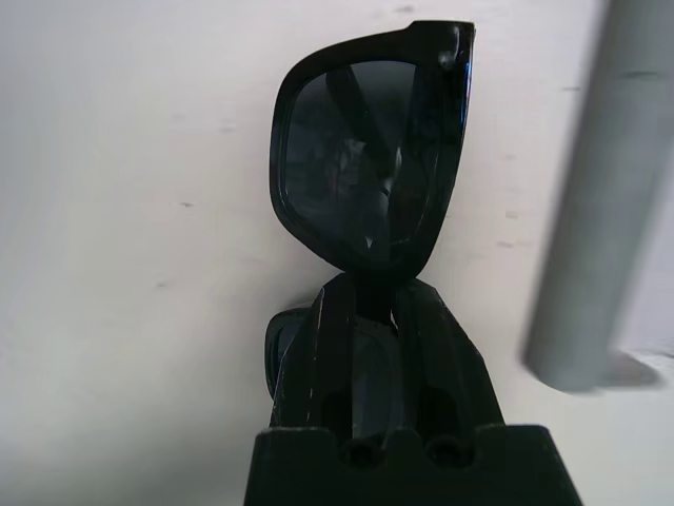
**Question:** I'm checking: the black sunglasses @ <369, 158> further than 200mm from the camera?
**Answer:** no

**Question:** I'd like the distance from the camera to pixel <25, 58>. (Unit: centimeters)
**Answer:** 11.8cm from the camera.

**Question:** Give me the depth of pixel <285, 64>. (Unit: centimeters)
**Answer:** The depth is 12.9cm.

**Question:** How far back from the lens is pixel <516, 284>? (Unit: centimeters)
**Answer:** It's 16.9cm away.

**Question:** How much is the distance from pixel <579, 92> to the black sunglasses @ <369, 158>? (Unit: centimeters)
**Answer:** approx 9.1cm

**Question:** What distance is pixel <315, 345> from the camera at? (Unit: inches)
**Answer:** Looks like 3.6in.

